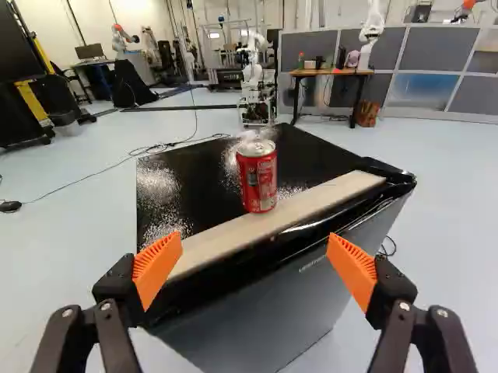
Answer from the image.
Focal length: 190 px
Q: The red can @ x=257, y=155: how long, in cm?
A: 11.0cm
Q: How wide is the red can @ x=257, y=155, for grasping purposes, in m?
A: 0.050m
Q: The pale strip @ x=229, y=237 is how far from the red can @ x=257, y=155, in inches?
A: 4.8in
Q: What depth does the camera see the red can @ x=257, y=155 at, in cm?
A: 23.6cm
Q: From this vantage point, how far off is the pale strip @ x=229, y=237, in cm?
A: 26.8cm
